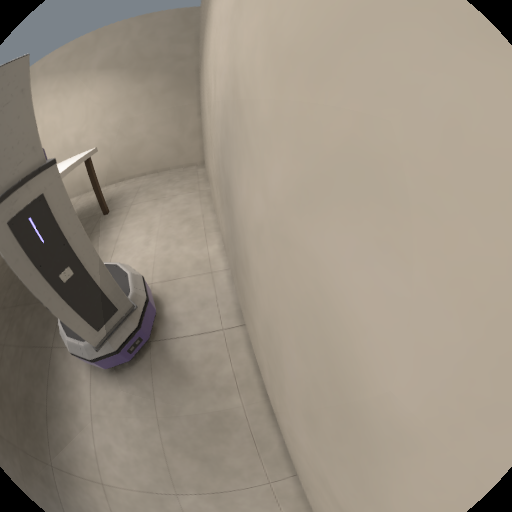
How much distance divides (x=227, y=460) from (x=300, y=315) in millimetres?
810

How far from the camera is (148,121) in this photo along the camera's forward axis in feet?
6.552

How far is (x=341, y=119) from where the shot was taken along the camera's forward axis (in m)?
0.112

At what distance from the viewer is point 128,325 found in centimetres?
71.9

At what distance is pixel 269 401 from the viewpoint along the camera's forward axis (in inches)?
27.98

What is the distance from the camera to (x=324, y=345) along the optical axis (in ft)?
0.669

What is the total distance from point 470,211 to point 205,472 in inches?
40.62

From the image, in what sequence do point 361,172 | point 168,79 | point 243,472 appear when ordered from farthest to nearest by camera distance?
point 168,79 → point 243,472 → point 361,172

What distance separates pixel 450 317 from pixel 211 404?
926mm

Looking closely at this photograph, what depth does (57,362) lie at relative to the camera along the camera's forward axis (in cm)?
65.1

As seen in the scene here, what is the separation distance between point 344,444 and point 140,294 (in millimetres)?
959

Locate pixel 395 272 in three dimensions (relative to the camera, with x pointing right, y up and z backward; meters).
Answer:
(0.084, -0.010, -0.100)

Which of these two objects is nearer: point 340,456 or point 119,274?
point 340,456

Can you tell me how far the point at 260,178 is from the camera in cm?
32.3

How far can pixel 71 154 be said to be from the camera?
1.778m

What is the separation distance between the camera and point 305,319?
248mm

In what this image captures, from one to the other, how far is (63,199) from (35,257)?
18.2 centimetres

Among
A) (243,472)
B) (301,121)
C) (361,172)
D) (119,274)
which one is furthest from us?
(119,274)

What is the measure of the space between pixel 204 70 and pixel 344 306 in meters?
1.813

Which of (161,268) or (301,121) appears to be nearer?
(301,121)

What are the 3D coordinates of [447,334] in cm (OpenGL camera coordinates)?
(9.9, -4.0, -6.3)

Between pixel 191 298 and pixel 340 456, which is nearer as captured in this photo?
pixel 340 456

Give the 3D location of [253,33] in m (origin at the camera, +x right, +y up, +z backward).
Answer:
(-0.004, 0.367, -0.181)
